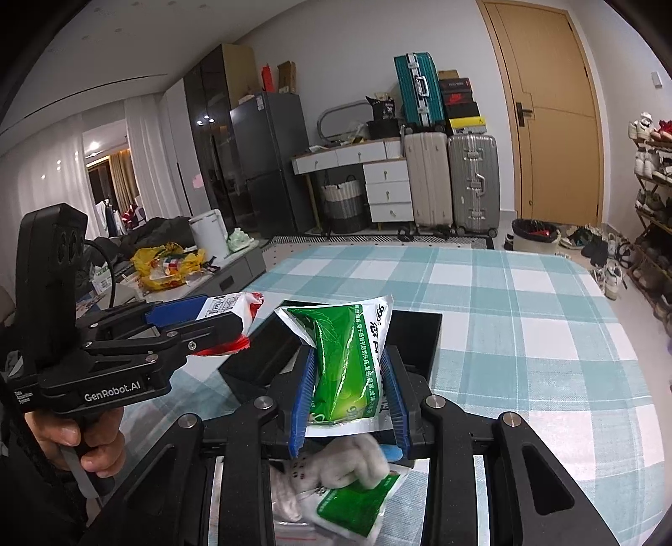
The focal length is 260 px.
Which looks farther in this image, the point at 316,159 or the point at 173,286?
the point at 316,159

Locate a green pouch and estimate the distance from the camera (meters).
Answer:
(349, 361), 0.112 meters

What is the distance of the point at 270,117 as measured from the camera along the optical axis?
1.794 meters

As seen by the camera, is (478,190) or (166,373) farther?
(478,190)

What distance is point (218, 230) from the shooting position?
103.0 centimetres

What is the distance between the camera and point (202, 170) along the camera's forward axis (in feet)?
8.335

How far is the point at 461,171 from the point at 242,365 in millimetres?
1764

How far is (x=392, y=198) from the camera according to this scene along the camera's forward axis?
72.34 inches

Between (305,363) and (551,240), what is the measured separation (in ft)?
3.845

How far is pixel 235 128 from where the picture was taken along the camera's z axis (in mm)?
1960

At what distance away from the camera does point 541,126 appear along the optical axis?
1.314 m

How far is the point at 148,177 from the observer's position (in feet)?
7.841

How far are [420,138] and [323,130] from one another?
105.9 cm

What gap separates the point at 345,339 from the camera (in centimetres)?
11.7

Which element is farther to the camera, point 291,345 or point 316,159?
point 316,159

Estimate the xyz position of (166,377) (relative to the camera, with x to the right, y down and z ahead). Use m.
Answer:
(-0.087, 0.041, 0.095)

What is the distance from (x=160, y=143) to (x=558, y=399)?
13.432ft

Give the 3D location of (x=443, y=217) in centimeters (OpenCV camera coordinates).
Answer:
(69.1, -53.9, 174.0)
